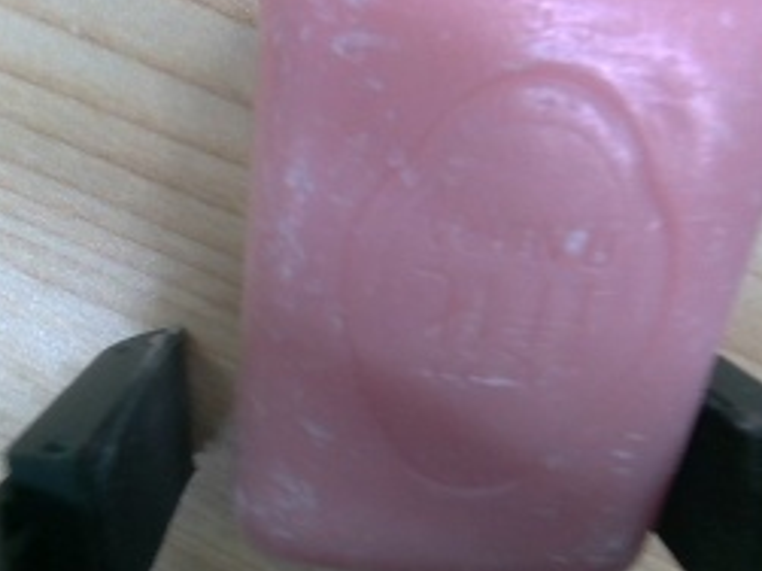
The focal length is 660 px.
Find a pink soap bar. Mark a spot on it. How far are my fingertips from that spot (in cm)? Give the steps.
Where the fingertips would meet: pixel (415, 390), depth ≈ 11.2 cm
Pink soap bar: pixel (523, 138), depth ≈ 5.8 cm
Forward = object depth − fingertip depth = 5.8 − 11.2 = -5.4 cm
Right of the fingertips ≈ 0.5 cm
Down from the fingertips ≈ -2.5 cm
Distance = √(forward² + right² + down²) = √((-5.4)² + 0.5² + (-2.5)²) = 6.0 cm
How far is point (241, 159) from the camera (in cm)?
8.9
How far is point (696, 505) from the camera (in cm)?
7.7
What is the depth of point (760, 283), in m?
0.098
